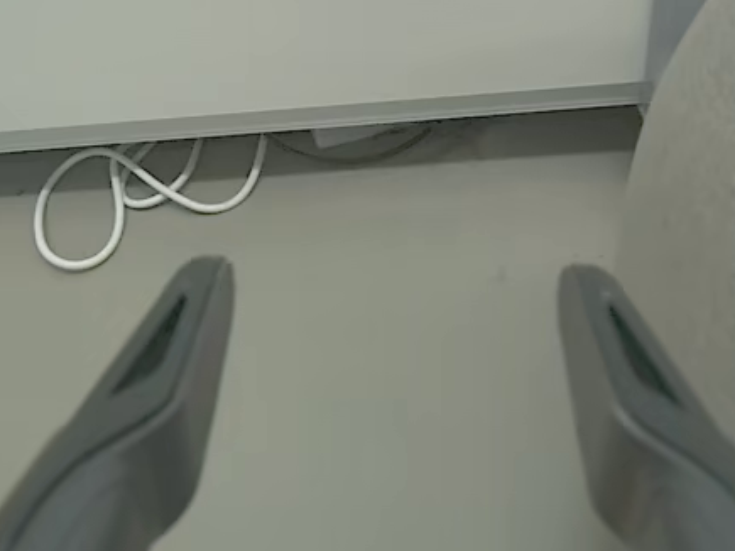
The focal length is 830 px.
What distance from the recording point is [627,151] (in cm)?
70.2

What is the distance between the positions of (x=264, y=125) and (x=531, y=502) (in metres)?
0.364

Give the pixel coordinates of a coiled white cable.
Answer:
(137, 190)

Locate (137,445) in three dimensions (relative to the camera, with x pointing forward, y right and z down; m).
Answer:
(0.079, -0.022, 0.016)

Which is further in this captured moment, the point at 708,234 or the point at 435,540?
the point at 435,540

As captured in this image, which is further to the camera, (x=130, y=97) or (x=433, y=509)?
(x=130, y=97)

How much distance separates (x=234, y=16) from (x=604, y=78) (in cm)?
28.6

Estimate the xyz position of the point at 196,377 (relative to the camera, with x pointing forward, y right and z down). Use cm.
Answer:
(8.9, -1.8, 1.1)

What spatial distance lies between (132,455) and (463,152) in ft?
2.186

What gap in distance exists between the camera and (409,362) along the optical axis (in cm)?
56.9

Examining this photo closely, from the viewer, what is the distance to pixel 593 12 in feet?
1.946

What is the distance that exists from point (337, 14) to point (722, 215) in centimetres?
42.9

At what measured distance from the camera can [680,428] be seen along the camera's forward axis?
7.9 centimetres

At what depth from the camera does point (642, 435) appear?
7.8 cm

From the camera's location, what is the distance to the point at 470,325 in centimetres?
58.7

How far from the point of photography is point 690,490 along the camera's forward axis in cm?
7.3

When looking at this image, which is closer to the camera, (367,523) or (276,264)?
(367,523)

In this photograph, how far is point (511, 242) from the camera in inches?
25.22
